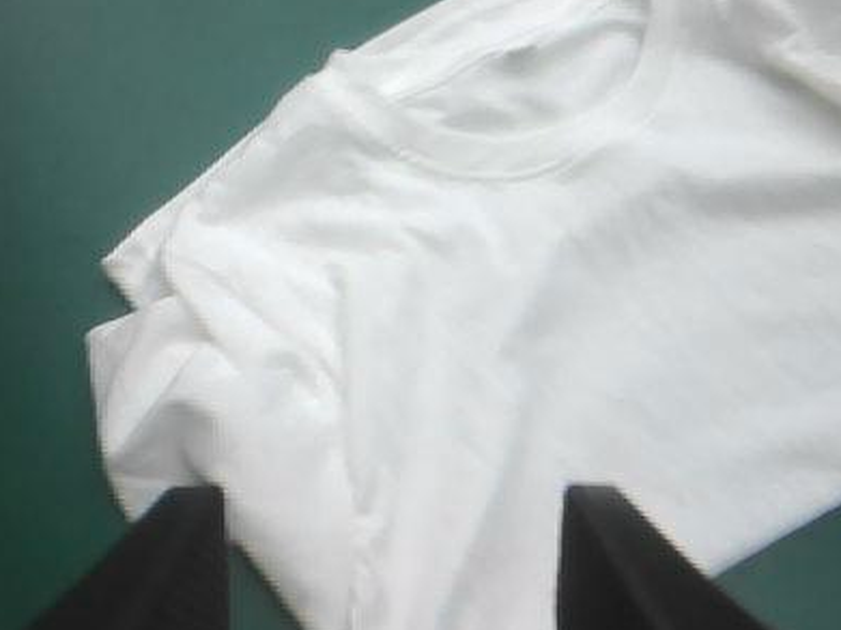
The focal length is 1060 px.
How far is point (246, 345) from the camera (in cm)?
43.2
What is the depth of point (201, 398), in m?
0.438
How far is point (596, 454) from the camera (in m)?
0.443
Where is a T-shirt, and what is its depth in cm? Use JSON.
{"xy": [670, 220], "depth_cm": 48.9}
